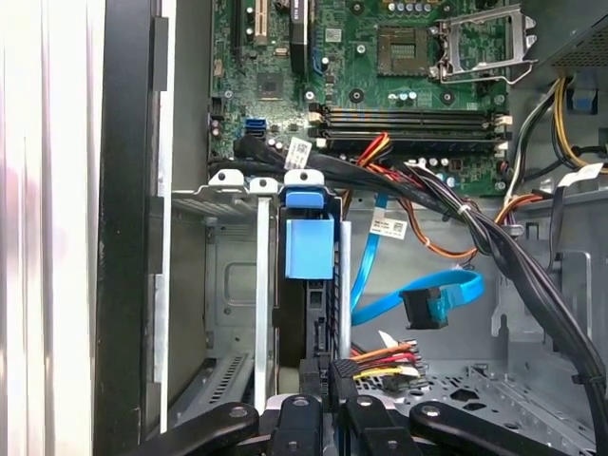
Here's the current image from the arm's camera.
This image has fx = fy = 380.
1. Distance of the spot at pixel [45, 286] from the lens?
32.4 centimetres
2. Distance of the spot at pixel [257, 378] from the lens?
16.8 centimetres
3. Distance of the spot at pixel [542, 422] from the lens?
21.6 centimetres
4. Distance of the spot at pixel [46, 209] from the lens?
32.6 centimetres
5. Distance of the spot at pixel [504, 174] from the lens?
29.9 centimetres
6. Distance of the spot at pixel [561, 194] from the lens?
23.5 centimetres
